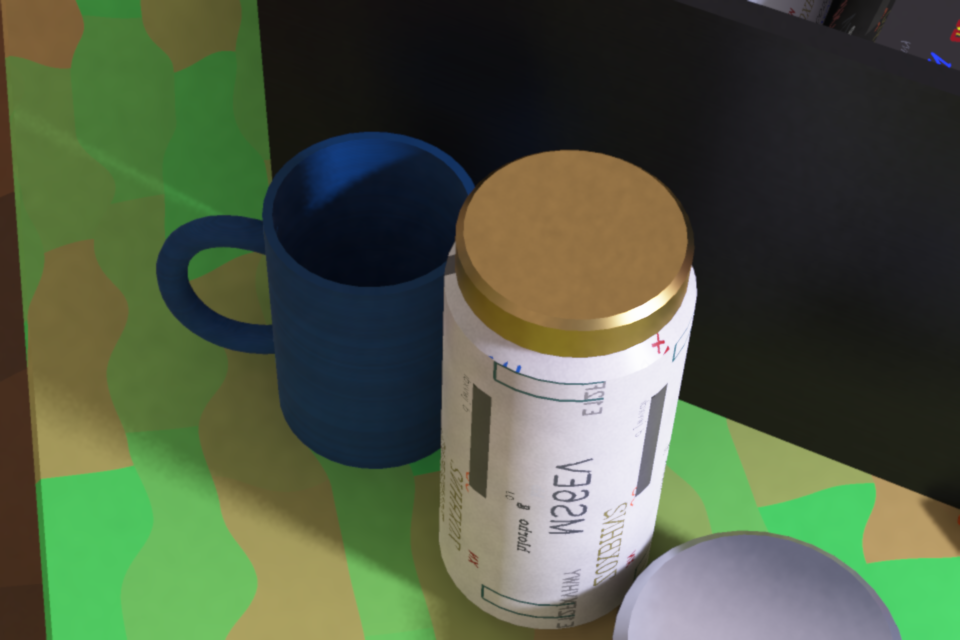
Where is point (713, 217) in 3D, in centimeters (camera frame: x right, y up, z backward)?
(7.0, 3.1, -57.0)

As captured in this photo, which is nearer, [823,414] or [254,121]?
[823,414]

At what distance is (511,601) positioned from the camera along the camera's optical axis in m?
0.57

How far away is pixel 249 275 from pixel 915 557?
0.25 meters

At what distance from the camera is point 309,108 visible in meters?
0.62

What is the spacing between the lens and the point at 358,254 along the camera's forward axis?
24.89 inches

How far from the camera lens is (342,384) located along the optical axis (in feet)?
1.93

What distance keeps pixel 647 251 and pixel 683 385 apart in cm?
16.0

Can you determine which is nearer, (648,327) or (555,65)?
(648,327)

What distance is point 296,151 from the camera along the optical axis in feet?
2.09

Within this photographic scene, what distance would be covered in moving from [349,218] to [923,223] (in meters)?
0.19

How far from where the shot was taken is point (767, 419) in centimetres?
62.9

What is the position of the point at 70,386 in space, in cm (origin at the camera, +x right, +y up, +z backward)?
(-13.7, -2.2, -63.9)

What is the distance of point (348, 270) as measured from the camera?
637 millimetres

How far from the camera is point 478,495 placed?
1.764ft

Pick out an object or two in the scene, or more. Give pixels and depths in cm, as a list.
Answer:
- mug [330, 331]: 56.8 cm

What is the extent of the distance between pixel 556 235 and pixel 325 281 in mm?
95
